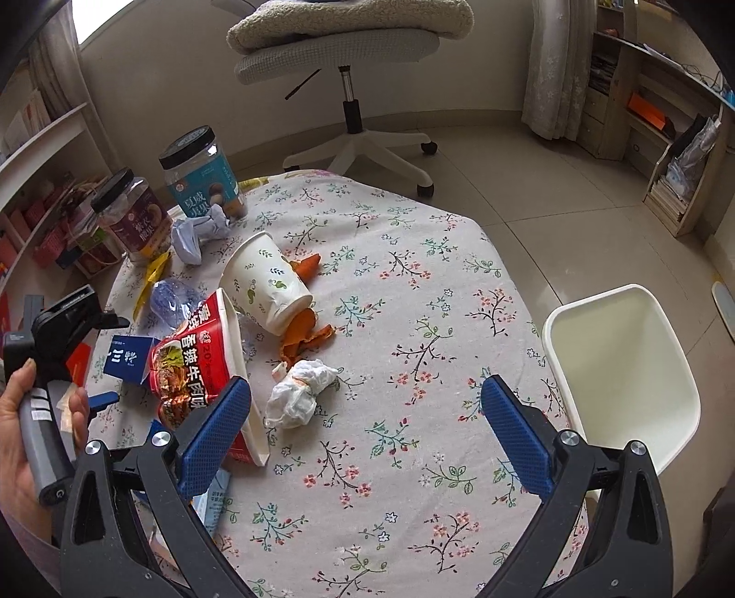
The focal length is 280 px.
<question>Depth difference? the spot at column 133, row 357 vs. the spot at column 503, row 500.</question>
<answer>7.3 centimeters</answer>
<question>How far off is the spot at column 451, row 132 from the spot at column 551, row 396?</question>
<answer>126.2 centimeters</answer>
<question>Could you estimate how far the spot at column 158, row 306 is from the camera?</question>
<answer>27.3 centimeters</answer>
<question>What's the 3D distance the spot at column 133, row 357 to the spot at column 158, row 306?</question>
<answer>6.9 centimeters</answer>
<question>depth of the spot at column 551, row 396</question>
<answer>20.4 centimeters</answer>
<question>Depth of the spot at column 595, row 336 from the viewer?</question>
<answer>26.7 centimeters</answer>
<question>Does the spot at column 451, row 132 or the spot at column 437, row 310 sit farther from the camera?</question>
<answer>the spot at column 451, row 132</answer>
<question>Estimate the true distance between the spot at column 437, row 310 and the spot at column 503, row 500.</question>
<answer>18.8 centimeters</answer>
